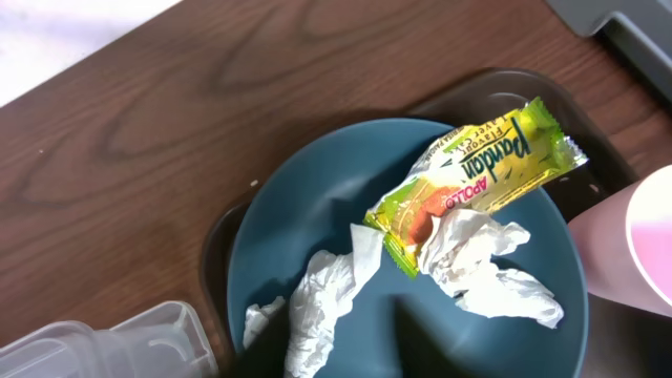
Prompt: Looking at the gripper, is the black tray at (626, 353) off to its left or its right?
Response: right

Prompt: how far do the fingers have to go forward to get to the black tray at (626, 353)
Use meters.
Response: 0.078

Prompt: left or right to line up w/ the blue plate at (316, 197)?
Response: left

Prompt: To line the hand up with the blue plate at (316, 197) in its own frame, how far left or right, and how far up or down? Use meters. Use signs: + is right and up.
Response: (-0.016, -0.042)

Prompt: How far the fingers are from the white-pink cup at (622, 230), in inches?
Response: 5.9

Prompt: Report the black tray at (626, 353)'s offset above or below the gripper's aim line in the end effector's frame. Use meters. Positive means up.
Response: -0.117

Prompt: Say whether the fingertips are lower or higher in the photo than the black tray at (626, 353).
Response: higher

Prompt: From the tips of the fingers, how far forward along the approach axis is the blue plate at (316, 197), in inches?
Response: 5.9

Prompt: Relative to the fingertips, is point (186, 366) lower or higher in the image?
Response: lower

